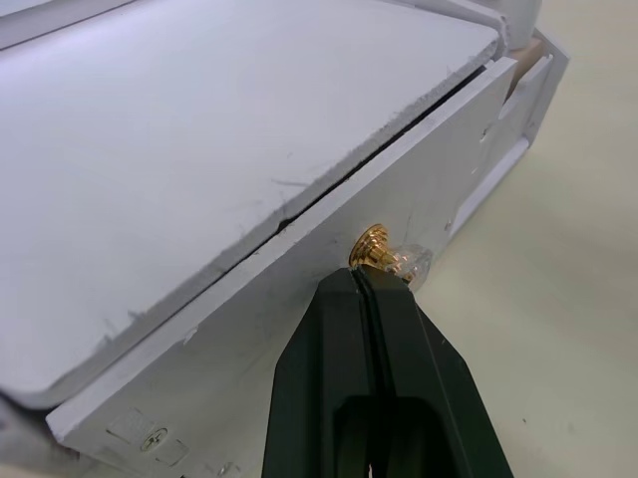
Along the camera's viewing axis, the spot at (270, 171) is 8.5 centimetres out.
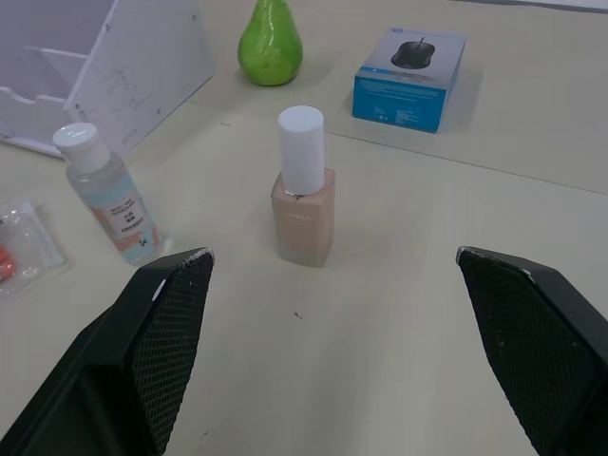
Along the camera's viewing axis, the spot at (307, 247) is 24.1 centimetres out.
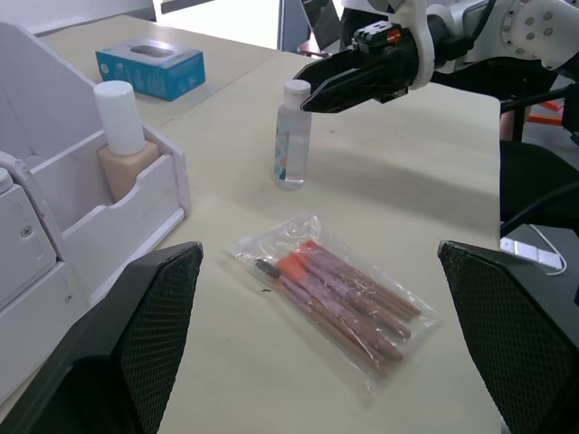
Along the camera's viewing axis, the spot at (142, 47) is 49.9 centimetres out.
